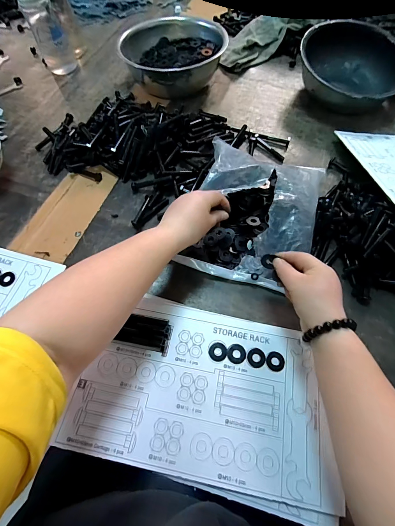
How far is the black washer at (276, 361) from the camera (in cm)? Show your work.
Opposite edges: (275, 351), (275, 372)
Real size ≈ 2.7 cm
Apparent size = 372 − 351 = 21 px
Focal length ≈ 270 px
Distance = focal length × real size / apparent size = 270 × 2.7 / 21 = 34.7 cm
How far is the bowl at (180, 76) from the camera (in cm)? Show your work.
Opposite edges: (117, 43), (228, 43)
Real size ≈ 26.3 cm
Apparent size = 228 − 117 = 111 px
Distance = focal length × real size / apparent size = 270 × 26.3 / 111 = 64.0 cm
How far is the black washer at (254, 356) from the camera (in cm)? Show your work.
Opposite edges: (256, 348), (256, 368)
Real size ≈ 2.7 cm
Apparent size = 368 − 348 = 20 px
Distance = focal length × real size / apparent size = 270 × 2.7 / 20 = 36.5 cm
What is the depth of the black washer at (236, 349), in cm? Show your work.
Opposite edges: (236, 344), (236, 364)
Real size ≈ 2.7 cm
Apparent size = 364 − 344 = 20 px
Distance = focal length × real size / apparent size = 270 × 2.7 / 20 = 36.5 cm
